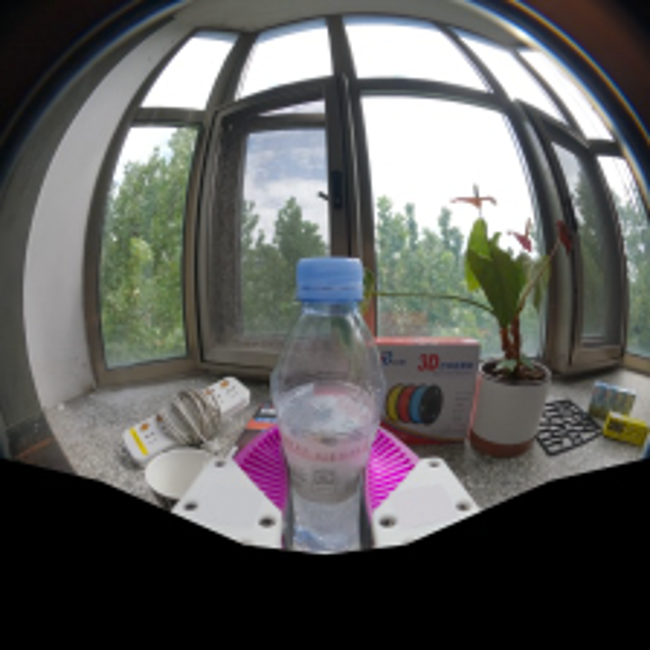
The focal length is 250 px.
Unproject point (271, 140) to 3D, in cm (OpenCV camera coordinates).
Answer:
(-19.9, -67.7, 73.8)

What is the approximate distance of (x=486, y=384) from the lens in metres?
0.38

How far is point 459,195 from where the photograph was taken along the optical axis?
65.5 cm

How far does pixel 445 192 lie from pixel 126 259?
3.713 ft

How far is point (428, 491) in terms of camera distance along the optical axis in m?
0.07

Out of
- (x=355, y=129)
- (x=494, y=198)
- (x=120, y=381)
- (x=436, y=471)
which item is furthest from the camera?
(x=120, y=381)

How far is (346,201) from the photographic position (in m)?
0.65

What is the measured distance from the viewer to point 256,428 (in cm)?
49.4

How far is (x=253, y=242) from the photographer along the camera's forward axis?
2.637ft

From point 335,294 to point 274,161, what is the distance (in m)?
0.89

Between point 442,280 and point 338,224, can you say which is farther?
point 442,280

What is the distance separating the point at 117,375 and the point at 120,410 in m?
0.24

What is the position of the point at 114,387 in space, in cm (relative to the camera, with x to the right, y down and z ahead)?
(-78.5, 23.6, 66.7)

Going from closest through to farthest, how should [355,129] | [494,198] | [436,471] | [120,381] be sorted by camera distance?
[436,471] → [494,198] → [355,129] → [120,381]

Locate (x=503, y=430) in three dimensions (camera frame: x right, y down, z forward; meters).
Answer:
(0.319, 0.191, 0.338)

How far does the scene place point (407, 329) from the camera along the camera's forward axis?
2.507 feet

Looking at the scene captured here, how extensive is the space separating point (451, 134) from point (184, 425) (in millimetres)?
1139

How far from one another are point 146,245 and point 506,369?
3.762 ft

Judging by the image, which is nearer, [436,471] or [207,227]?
[436,471]

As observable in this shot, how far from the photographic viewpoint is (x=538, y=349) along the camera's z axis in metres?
0.66

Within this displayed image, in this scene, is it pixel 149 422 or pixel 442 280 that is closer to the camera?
pixel 149 422

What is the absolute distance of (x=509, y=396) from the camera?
1.093ft
